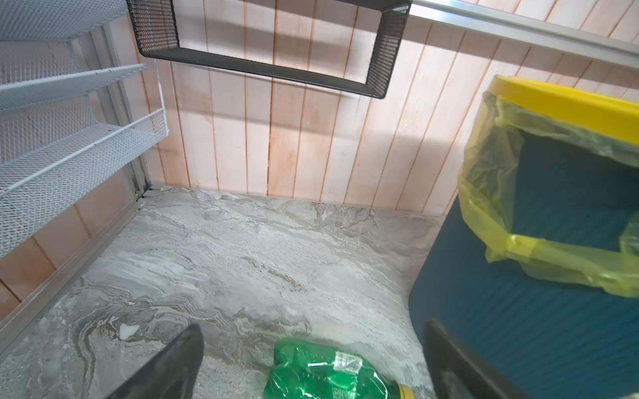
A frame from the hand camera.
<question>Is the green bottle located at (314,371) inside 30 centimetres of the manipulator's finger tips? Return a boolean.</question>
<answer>True</answer>
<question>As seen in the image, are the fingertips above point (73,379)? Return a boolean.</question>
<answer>True</answer>
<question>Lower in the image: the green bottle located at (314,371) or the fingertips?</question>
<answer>The green bottle located at (314,371)</answer>
